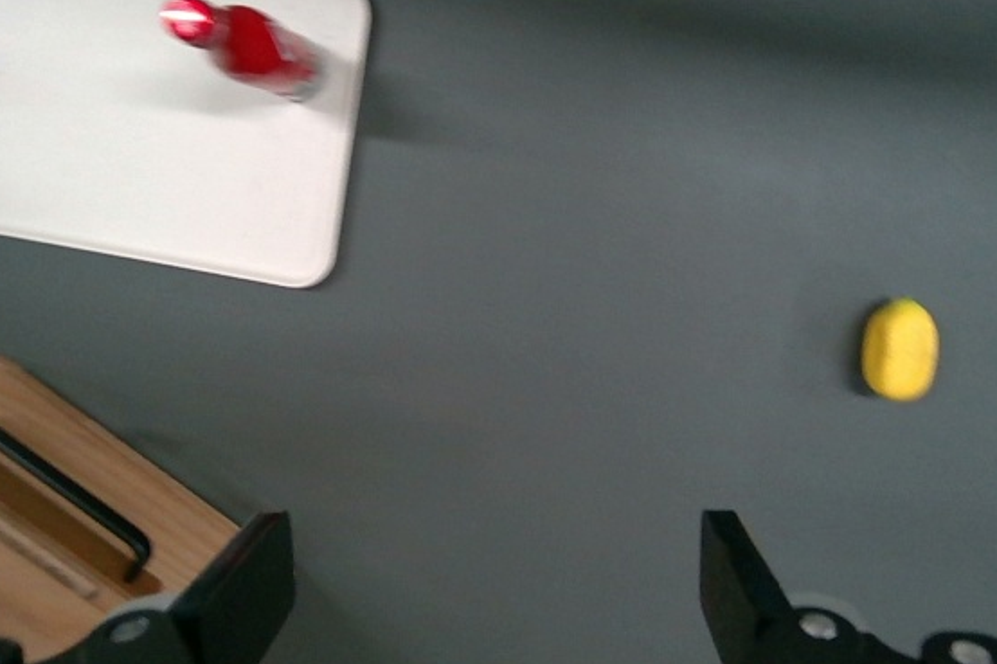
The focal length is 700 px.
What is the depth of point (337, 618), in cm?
65.0
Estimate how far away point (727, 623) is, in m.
0.12
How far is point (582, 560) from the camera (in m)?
0.64
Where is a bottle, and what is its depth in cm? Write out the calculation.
Pixel: (245, 42)
Endpoints: (225, 71), (260, 12)
Size in pixels = √((260 - 225)² + (71 - 12)²) = 69 px
True size ≈ 4.7 cm
Distance from the camera = focal length × true size / size in pixels = 700 × 4.7 / 69 = 47.7 cm
